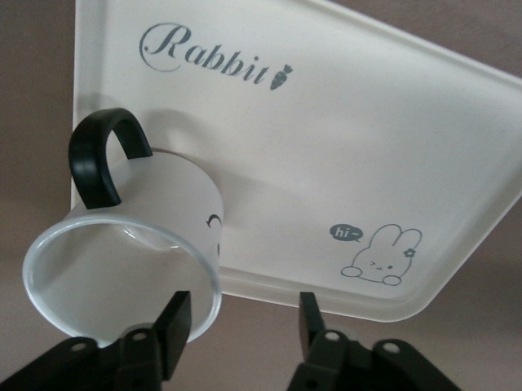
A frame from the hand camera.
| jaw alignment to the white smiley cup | 8 centimetres to the left, 2 centimetres up |
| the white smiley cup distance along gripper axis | 7 centimetres |
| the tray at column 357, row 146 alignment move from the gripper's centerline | 7 centimetres to the right, 9 centimetres up |
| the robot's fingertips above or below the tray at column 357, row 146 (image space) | below |
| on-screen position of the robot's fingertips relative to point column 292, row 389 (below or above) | above |
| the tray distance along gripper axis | 6 centimetres |
